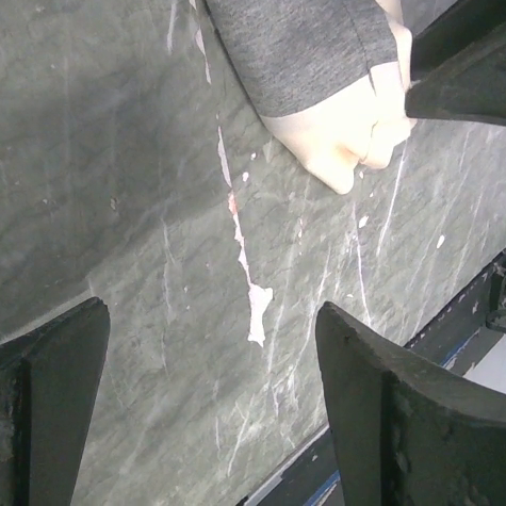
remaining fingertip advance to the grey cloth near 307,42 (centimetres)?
The along-axis distance from the fingertips to the grey cloth near 307,42 works out to 7.8 cm.
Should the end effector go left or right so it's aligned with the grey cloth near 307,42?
The grey cloth near 307,42 is positioned to the gripper's right.
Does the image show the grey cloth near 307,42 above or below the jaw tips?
In the image, the grey cloth near 307,42 is above the jaw tips.
